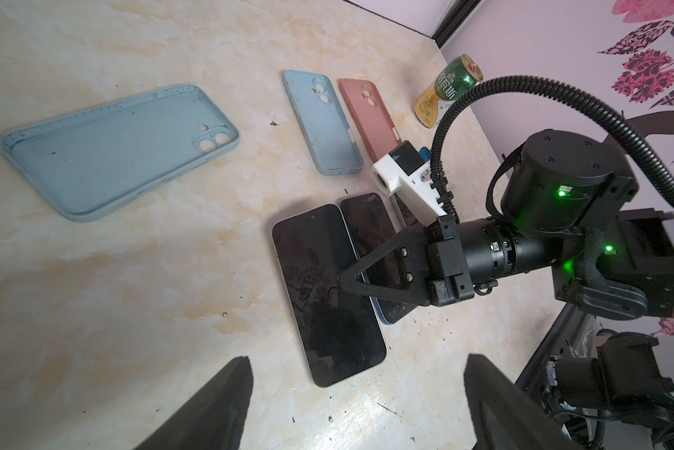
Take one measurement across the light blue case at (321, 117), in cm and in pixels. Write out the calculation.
Actual span ~ 15.7 cm
Opposite edges: (303, 71), (343, 173)
Span in pixels = sqrt((343 - 303)**2 + (173 - 71)**2) = 110 px
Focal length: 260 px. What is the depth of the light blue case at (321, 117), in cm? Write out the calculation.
Distance = focal length * actual span / span in pixels = 260 * 15.7 / 110 = 37.1 cm
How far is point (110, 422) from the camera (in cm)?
16.1
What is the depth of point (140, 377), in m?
0.175
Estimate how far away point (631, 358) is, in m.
0.341
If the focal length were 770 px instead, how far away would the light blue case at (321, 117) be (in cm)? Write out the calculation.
Distance = focal length * actual span / span in pixels = 770 * 15.7 / 110 = 109.9 cm
